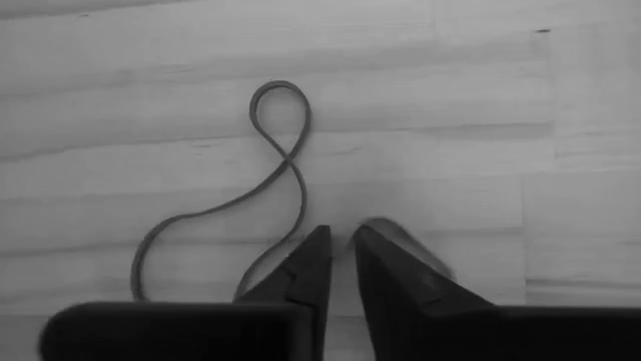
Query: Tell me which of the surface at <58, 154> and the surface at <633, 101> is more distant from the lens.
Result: The surface at <58, 154>.
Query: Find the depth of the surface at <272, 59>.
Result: ~4.5 inches.
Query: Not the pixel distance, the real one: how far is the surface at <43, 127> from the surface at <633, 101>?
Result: ~8.1 inches.
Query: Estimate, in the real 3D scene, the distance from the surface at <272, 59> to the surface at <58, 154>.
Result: ~3.6 inches.
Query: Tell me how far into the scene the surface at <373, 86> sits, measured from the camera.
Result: ~4.3 inches.
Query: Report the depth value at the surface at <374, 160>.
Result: ~4.3 inches.
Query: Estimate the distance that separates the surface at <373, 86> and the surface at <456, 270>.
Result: ~2.6 inches.
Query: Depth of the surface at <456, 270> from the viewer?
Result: ~4.2 inches.
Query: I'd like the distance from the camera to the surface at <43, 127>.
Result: ~4.9 inches.
